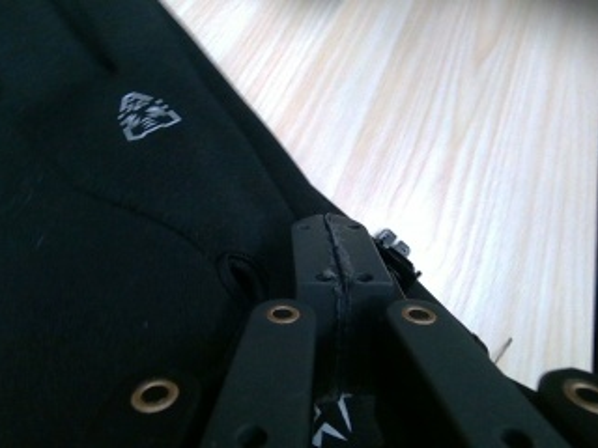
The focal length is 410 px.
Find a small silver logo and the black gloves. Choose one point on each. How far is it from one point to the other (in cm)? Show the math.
Small silver logo: pixel (146, 114), depth: about 12.3 cm
Black gloves: pixel (32, 187), depth: about 9.9 cm
Gap in the image plane: about 3.1 cm
Depth gap = 12.3 - 9.9 = 2.4 cm
Total distance = sqrt(gap in the image plane^2 + depth gap^2) = sqrt(3.1^2 + 2.4^2) = 3.9 cm
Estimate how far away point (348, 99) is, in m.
0.160
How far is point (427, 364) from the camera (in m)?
0.058
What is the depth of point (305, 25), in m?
0.170
